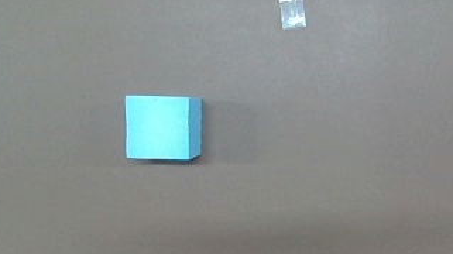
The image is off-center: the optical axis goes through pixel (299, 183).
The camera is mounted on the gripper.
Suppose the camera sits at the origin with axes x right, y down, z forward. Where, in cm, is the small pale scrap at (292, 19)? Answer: [-0.7, -16.9, 55.9]
